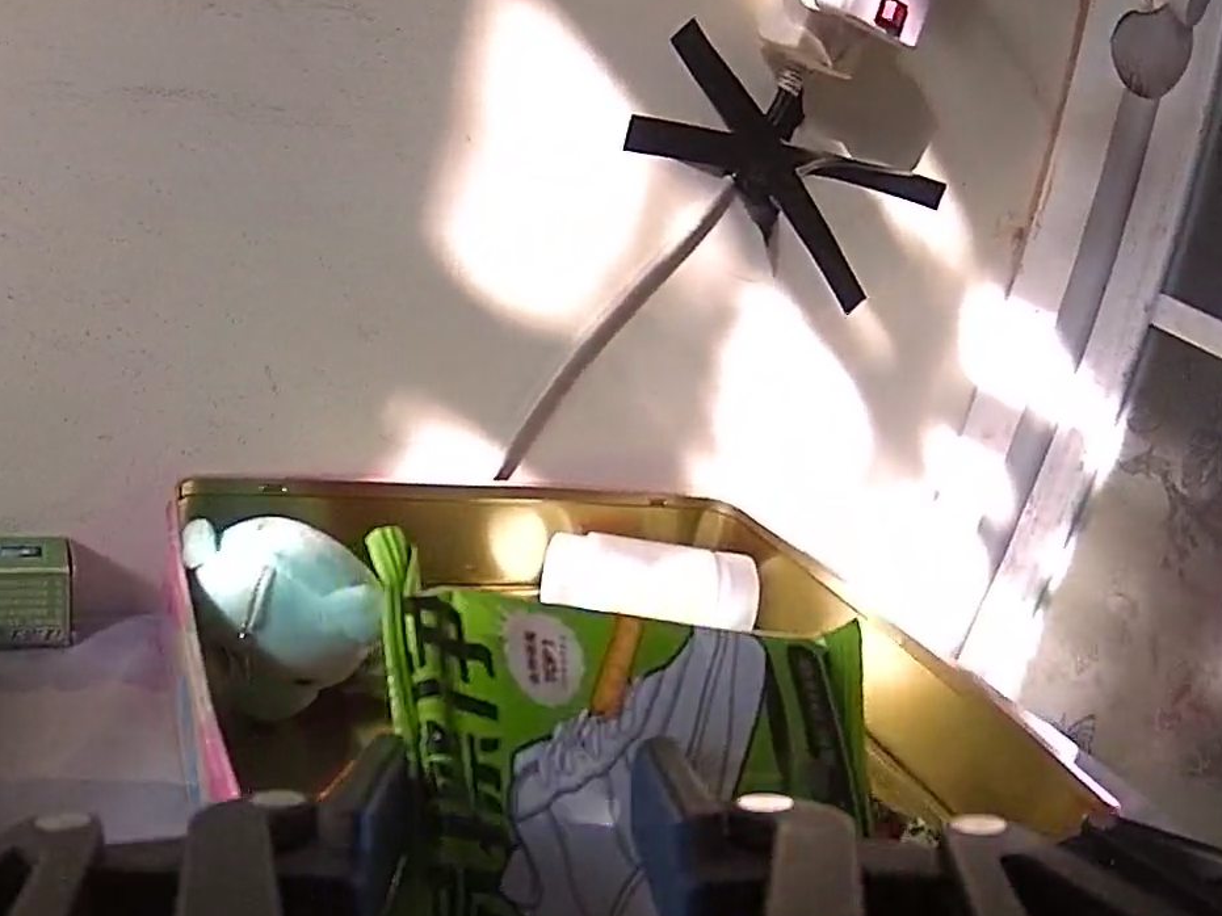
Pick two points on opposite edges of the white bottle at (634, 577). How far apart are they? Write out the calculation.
Real span ≈ 11.2 cm
Edge pixels: (542, 563), (759, 596)
Apparent span = √((759 − 542)² + (596 − 563)²) = 219 px
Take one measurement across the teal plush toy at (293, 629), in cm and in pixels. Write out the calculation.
Real span ≈ 7.2 cm
Edge pixels: (267, 516), (311, 703)
Apparent span = √((311 − 267)² + (703 − 516)²) = 192 px
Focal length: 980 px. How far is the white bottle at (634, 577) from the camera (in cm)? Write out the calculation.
Depth = focal length × real span / apparent span = 980 × 11.2 / 219 = 50.1 cm
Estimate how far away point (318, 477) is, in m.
0.446
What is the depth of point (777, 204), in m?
0.485
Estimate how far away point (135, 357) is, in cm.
38.4
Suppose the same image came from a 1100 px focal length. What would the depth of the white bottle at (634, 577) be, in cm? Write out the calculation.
Depth = focal length × real span / apparent span = 1100 × 11.2 / 219 = 56.3 cm
